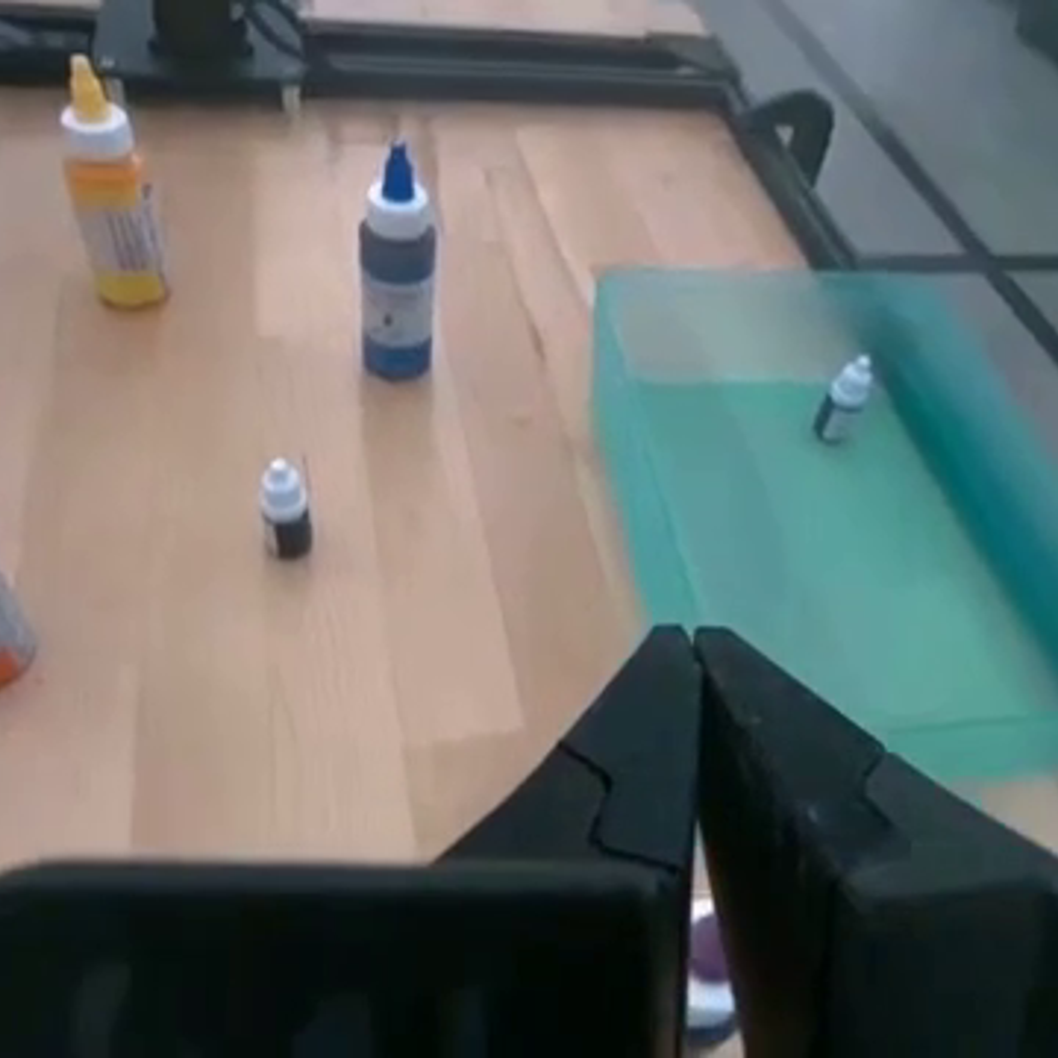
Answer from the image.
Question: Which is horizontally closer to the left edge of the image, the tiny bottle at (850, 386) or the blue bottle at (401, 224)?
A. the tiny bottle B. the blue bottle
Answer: B

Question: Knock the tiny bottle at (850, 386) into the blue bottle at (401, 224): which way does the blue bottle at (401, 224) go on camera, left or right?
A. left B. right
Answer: A

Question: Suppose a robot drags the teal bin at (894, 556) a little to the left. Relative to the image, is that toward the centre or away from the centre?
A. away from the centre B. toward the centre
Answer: B

